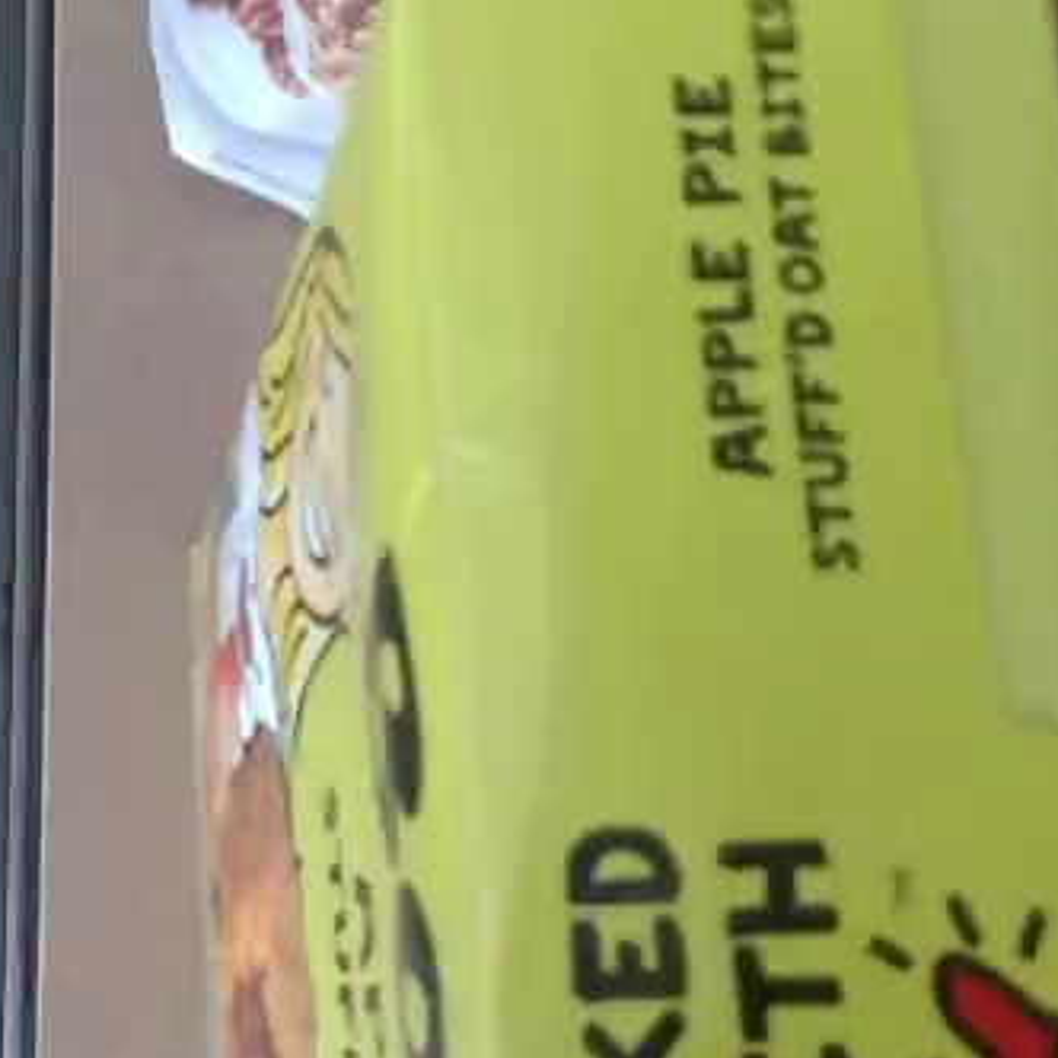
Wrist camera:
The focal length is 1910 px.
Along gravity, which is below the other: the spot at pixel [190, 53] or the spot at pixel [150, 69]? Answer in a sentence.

It's the spot at pixel [150, 69].

